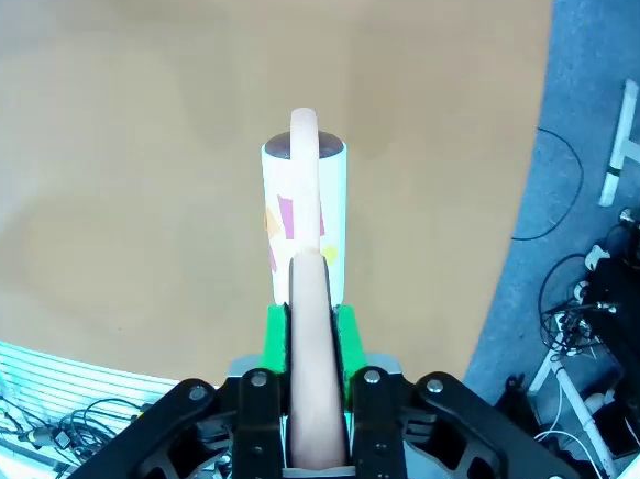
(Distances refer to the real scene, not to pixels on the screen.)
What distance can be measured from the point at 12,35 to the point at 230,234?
1.132 ft

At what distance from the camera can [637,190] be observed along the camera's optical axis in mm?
1174

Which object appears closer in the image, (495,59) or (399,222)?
(495,59)

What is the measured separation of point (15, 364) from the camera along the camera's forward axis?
58.7 cm

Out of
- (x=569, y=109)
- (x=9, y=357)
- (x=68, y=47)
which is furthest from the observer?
(x=569, y=109)

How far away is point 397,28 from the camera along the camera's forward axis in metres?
0.305

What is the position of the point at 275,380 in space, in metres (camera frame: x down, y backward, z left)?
(0.042, -0.112, 0.013)

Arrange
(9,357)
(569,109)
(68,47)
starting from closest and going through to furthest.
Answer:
(68,47) < (9,357) < (569,109)

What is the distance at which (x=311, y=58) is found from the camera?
0.319 meters

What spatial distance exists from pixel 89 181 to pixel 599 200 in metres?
1.514

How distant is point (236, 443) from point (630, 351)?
1466 mm

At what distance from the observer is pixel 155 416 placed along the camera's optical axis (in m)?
0.096

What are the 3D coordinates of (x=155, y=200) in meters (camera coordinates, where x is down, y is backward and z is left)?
(-0.039, -0.379, 0.166)

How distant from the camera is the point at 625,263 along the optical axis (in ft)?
4.044

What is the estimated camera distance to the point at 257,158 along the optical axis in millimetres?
359

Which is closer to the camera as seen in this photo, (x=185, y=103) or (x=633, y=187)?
(x=185, y=103)

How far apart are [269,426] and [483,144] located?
1.087 ft

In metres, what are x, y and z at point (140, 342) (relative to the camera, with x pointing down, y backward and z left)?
(0.130, -0.459, 0.228)

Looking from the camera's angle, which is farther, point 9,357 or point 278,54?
point 9,357

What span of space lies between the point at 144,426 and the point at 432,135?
1.076 feet

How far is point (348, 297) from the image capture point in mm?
418

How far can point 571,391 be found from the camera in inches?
53.60

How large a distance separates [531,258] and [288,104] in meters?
1.264
